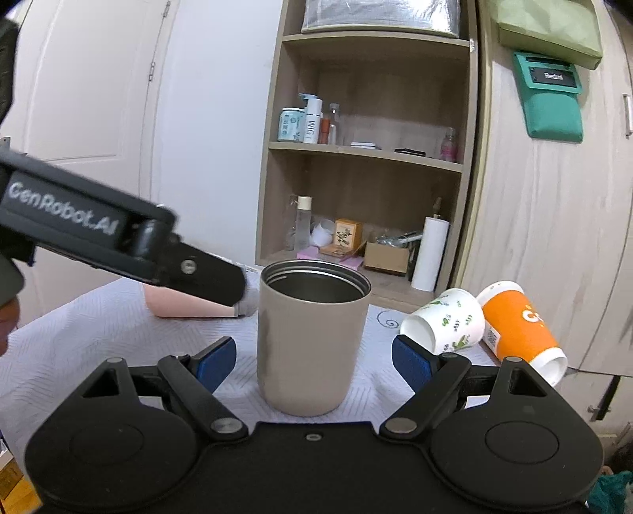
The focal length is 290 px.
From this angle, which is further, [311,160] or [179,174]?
[179,174]

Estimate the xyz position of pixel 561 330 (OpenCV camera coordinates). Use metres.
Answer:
(0.546, 0.124, 0.467)

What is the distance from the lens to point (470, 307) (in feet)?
0.958

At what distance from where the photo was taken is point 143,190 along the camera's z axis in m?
1.249

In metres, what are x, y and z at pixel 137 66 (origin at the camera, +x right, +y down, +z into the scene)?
(-0.819, -0.976, 0.935)

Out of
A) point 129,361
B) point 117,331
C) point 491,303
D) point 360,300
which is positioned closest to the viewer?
point 360,300

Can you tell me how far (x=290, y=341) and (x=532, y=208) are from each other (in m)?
0.533

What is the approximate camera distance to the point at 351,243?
86.2 cm

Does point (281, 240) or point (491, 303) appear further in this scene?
point (281, 240)

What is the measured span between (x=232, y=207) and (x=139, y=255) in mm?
1210

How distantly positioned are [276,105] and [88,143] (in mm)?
899

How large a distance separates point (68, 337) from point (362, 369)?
1.033 ft

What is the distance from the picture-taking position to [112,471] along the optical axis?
0.117ft

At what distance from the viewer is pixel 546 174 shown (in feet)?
1.334

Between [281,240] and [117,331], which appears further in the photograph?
[281,240]

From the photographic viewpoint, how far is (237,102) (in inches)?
41.23

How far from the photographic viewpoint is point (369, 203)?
35.72 inches

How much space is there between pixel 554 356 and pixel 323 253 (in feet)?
2.169

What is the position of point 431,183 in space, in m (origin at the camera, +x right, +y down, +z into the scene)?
(0.358, -0.275, 0.811)

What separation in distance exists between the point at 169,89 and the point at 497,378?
5.343 feet

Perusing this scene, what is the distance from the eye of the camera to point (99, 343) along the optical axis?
0.784 feet

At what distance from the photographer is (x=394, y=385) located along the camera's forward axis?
25.4 centimetres

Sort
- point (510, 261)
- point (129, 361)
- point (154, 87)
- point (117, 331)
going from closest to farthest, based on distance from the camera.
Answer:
1. point (129, 361)
2. point (117, 331)
3. point (510, 261)
4. point (154, 87)
